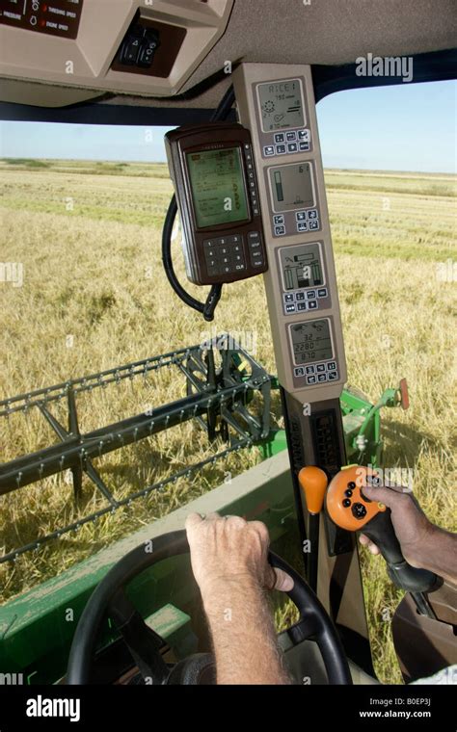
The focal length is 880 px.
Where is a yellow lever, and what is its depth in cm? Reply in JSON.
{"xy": [313, 487], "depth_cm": 149.1}
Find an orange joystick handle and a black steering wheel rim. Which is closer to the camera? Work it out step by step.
Orange joystick handle: pixel (373, 525), depth ≈ 131.1 cm
Black steering wheel rim: pixel (176, 549), depth ≈ 117.1 cm
Depths: 117.1 < 131.1
Closer: black steering wheel rim
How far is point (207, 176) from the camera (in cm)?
140.8
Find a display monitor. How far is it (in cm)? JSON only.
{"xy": [217, 187], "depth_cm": 141.3}
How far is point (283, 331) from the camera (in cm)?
149.4
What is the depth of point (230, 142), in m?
1.401
